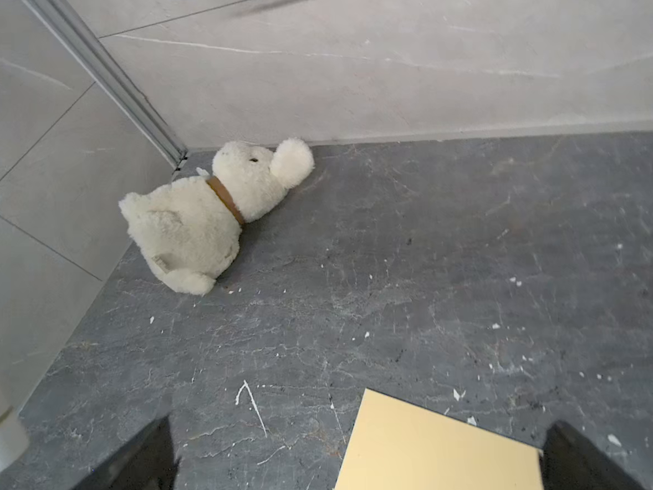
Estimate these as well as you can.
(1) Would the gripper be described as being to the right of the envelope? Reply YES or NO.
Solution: NO.
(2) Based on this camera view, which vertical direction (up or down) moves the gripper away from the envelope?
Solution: Up.
